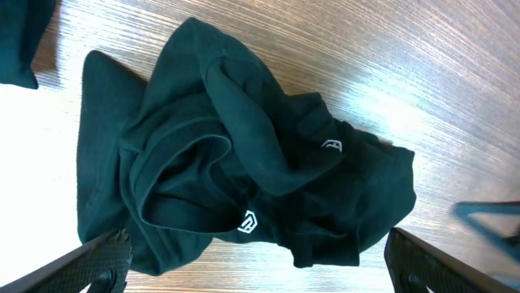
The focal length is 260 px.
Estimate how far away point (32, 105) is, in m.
0.19
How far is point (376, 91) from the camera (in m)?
0.28
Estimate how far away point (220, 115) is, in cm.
16.1
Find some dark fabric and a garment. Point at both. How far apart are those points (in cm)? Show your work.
Dark fabric: at (26, 15), depth ≈ 15.4 cm
Garment: at (224, 159), depth ≈ 20.5 cm
Difference across the image ≈ 14.0 cm
Depth difference = 20.5 − 15.4 = 5.1 cm
Total distance = √(difference across the image² + depth difference²) = √(14.0² + 5.1²) = 14.9 cm
